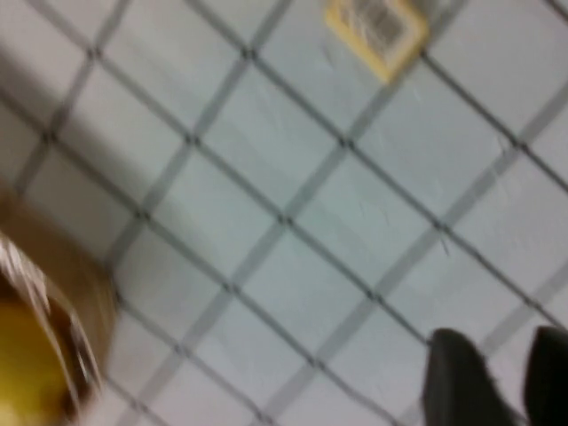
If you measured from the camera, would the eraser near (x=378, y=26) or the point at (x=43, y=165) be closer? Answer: the eraser near (x=378, y=26)
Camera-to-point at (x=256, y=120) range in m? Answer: roughly 0.233 m
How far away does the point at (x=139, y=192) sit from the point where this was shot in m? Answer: roughly 0.249 m
